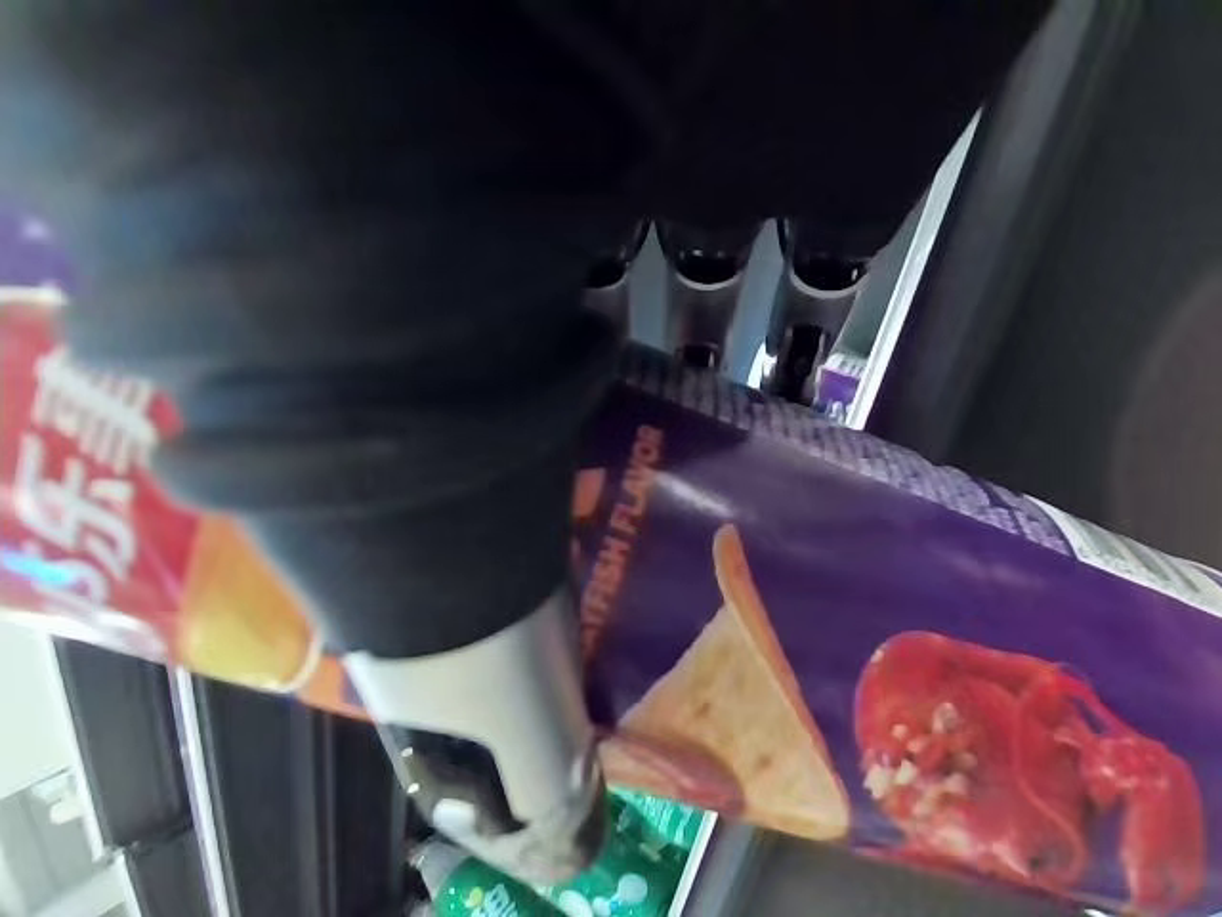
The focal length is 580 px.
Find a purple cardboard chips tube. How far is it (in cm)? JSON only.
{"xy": [850, 640], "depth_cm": 9.3}
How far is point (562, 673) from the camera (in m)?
0.073
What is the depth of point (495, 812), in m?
0.077
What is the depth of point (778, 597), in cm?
9.2
